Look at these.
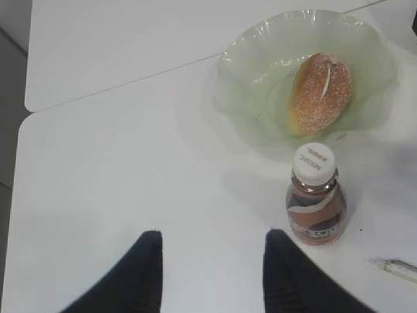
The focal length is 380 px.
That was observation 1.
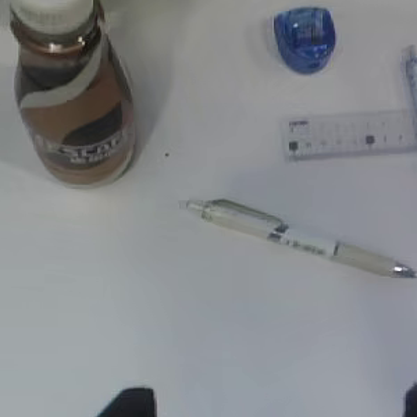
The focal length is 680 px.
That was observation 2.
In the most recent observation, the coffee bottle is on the left.
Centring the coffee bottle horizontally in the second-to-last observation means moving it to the left.
